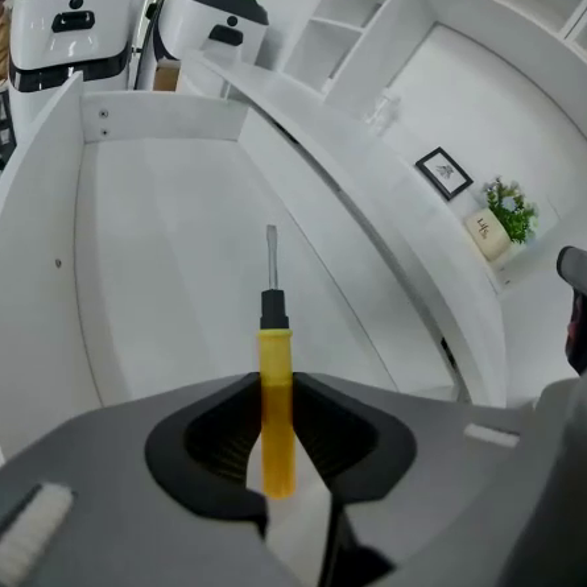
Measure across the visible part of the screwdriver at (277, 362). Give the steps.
Physical span ≈ 1.9 cm
Opposite edges: (258, 363), (291, 362)
Apparent span = √((291 - 258)² + (363 - 362)²) = 33 px
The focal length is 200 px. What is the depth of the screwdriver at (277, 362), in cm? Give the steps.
Distance from the camera = focal length · physical span / apparent span = 200 · 1.9 / 33 = 11.5 cm
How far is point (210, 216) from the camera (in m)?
0.232
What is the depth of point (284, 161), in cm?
28.2
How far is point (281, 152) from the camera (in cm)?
28.1
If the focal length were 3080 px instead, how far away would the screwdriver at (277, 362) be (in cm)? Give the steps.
Distance from the camera = focal length · physical span / apparent span = 3080 · 1.9 / 33 = 177.3 cm
